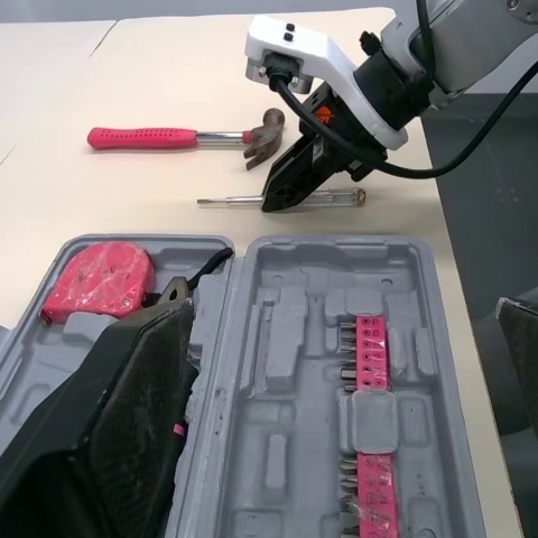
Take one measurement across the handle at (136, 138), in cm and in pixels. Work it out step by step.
True span ~ 10.1 cm
Endpoints: (87, 138), (196, 138)
Span in the image = 196 - 87 = 109 px
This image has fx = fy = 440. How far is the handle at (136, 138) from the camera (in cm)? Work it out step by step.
Distance = focal length * true span / span in the image = 440 * 10.1 / 109 = 40.8 cm
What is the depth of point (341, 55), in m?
0.263
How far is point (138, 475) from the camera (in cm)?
6.7
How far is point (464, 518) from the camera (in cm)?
18.8
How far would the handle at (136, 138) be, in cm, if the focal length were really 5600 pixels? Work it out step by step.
Distance = focal length * true span / span in the image = 5600 * 10.1 / 109 = 518.9 cm
